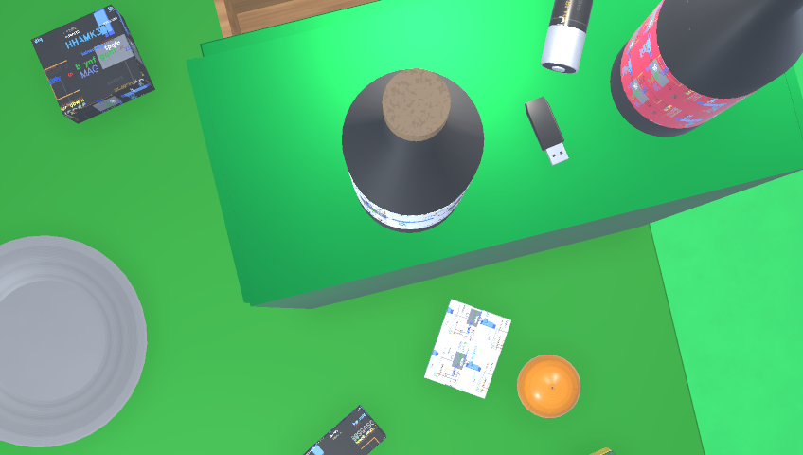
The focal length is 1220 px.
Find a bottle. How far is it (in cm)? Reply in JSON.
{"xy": [412, 148], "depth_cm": 57.2}
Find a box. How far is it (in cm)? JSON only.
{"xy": [467, 348], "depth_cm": 140.2}
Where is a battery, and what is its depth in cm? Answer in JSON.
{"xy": [566, 35], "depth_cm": 81.4}
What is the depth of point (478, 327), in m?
1.404
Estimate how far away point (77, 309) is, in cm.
142.2
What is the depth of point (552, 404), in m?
1.358
